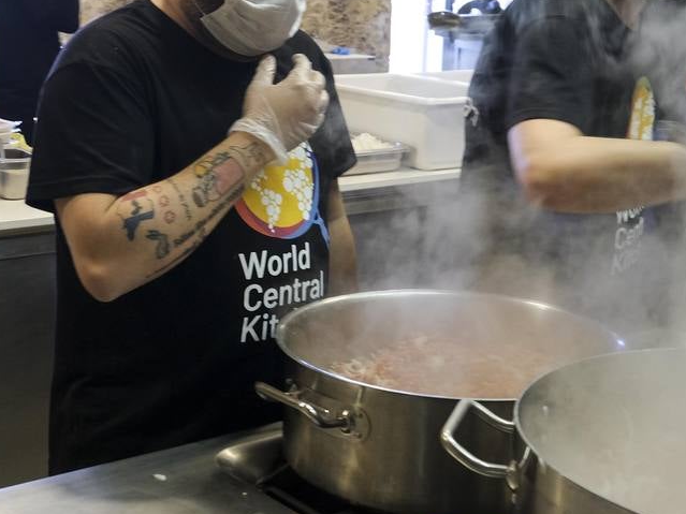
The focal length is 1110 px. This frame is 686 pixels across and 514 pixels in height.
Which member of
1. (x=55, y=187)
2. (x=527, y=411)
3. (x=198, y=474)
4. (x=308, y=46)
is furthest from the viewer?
(x=308, y=46)

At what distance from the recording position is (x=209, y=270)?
5.35ft

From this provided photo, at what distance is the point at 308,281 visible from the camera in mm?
1706

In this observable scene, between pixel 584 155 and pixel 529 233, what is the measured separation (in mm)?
365

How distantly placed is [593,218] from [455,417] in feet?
3.19

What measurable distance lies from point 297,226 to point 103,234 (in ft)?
1.06

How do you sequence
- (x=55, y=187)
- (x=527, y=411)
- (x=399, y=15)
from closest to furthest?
(x=527, y=411)
(x=55, y=187)
(x=399, y=15)

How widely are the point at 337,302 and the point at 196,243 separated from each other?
26 centimetres

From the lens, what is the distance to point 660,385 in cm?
108

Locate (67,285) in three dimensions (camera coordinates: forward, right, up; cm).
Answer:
(165, -39, -4)

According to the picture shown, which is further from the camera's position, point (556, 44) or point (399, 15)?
point (399, 15)

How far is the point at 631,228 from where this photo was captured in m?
1.95

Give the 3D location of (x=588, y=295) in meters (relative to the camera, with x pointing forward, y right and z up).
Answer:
(1.99, 0.44, -0.07)

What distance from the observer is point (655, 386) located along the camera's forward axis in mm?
1083

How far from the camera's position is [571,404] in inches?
41.4

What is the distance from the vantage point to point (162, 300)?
162cm

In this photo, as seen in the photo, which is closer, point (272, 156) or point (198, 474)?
point (198, 474)

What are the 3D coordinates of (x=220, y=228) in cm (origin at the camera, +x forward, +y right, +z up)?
(164, -17, 4)

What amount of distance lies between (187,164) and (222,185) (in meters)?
0.11

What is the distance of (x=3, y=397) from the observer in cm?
323

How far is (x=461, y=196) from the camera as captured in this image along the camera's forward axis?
2.01m

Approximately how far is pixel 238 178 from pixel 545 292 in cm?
67

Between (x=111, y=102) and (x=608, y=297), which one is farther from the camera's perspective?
(x=608, y=297)
